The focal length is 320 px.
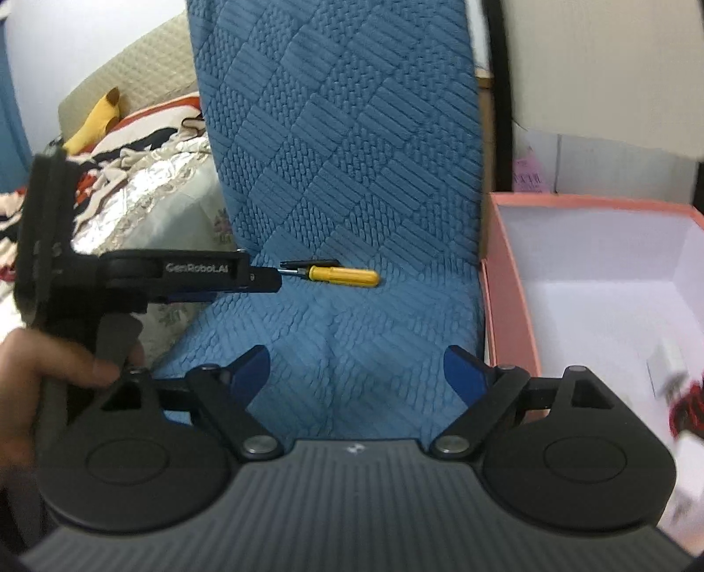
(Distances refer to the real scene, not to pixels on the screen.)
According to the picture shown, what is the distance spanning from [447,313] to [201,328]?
1.039 ft

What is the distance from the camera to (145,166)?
532 millimetres

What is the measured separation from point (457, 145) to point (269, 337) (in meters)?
0.31

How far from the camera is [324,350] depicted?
347 millimetres

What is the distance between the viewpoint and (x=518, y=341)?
19.2 cm

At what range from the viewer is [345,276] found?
0.42 m

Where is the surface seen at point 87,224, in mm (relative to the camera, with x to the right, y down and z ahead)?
(-406, -73, 364)

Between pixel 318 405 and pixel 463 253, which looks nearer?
pixel 318 405

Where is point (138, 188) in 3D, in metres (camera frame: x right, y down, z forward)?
(-0.348, -0.135, 0.424)

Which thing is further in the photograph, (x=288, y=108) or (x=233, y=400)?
(x=288, y=108)

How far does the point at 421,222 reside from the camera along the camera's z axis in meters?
0.39

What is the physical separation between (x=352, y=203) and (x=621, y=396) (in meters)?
0.38

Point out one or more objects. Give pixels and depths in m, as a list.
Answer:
- pink box [506, 308]: 0.233 m

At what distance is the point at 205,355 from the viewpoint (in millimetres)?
357

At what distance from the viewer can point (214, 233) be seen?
1.529 feet

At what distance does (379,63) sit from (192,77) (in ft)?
3.77

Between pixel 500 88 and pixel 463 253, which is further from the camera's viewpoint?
pixel 463 253

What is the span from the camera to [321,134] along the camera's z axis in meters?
0.37
